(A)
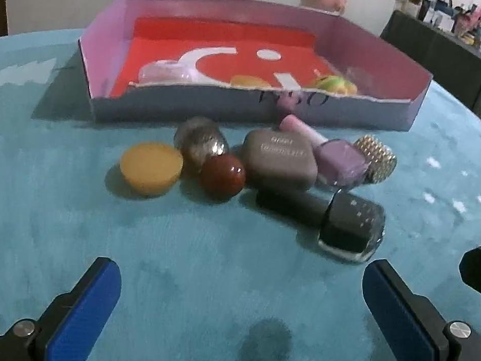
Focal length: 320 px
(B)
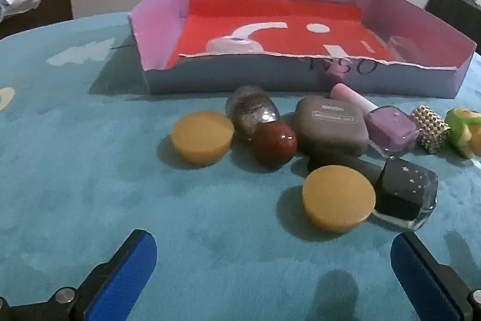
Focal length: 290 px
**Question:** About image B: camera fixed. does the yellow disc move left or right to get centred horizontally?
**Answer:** left

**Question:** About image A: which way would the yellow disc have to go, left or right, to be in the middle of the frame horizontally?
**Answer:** right

